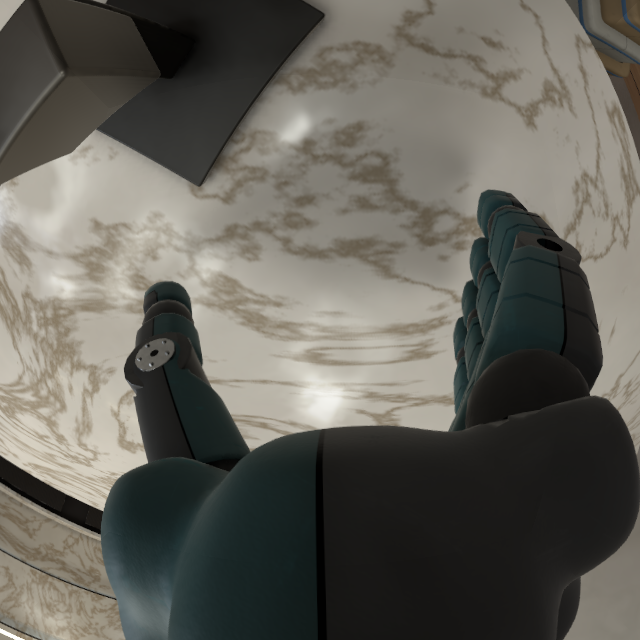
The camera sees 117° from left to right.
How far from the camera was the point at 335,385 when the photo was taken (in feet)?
1.094

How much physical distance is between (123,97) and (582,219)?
13.28 inches

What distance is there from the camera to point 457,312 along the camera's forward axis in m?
0.274

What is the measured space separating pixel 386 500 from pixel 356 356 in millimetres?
282

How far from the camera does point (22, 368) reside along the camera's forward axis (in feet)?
1.059

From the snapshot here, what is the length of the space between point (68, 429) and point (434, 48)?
2.375 ft

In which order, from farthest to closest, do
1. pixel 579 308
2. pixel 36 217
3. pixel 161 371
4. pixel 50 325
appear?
pixel 50 325 → pixel 36 217 → pixel 161 371 → pixel 579 308

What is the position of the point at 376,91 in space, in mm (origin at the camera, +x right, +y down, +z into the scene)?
(36, -145, 160)

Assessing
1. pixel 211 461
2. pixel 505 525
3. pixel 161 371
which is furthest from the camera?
pixel 161 371

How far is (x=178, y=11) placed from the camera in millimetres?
108

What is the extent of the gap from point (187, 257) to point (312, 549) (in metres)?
0.245

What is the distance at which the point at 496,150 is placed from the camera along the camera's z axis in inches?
7.08

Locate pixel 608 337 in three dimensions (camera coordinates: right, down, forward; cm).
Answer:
(40.6, 2.5, 30.7)

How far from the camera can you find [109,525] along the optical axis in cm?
3.9

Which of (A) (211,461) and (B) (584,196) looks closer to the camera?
(A) (211,461)

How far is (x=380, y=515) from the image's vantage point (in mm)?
25

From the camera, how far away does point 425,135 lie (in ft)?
0.582

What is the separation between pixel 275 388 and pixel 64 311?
255 millimetres

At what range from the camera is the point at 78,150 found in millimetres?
165

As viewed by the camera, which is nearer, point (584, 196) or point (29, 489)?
point (584, 196)

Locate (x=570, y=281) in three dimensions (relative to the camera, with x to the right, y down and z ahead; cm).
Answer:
(6.5, -1.0, 6.2)

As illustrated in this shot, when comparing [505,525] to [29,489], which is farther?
[29,489]

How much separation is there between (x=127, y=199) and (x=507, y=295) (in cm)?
24.9
